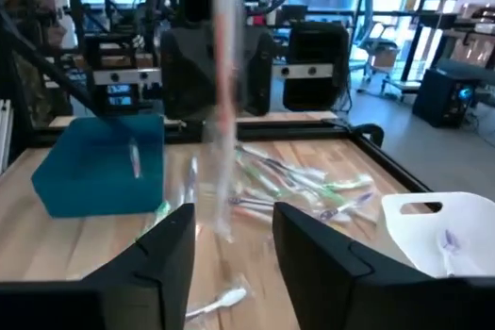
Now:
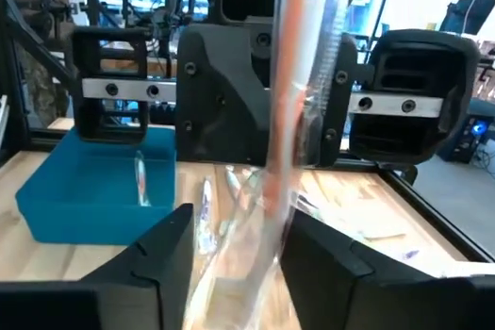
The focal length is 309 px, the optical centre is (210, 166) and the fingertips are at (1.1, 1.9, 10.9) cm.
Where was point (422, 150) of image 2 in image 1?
[325, 100]
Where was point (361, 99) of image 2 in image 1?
[283, 69]
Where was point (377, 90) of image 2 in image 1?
[293, 62]
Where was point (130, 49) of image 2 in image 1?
[119, 48]
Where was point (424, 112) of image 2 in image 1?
[322, 74]
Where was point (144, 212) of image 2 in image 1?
[141, 184]
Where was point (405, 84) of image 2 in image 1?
[310, 56]
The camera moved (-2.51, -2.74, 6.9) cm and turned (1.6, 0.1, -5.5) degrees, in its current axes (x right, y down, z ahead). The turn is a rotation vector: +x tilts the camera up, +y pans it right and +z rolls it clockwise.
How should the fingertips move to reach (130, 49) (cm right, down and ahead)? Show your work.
In image 1: (119, 48)
Lens distortion: small
Corrected for the turn = (119, 48) rotated by (-1.6, -0.1, 5.5) degrees = (131, 50)
Disparity in x = 131 - 130 = 1 px, too small to triangulate
Estimated depth: about 15.5 cm
Right of the camera = (x - centre x) * depth / focal length = (130 - 210) * 15.5 / 309 = -4.0 cm
Down from the camera = (y - centre y) * depth / focal length = (49 - 166) * 15.5 / 309 = -5.9 cm
From the fingertips = (right, down, depth) - fingertips = (-4.0, -5.9, 15.5) - (1.1, 1.9, 10.9) = (-5.1, -7.8, 4.6) cm
If I closed now, would that point be between the fingertips? no
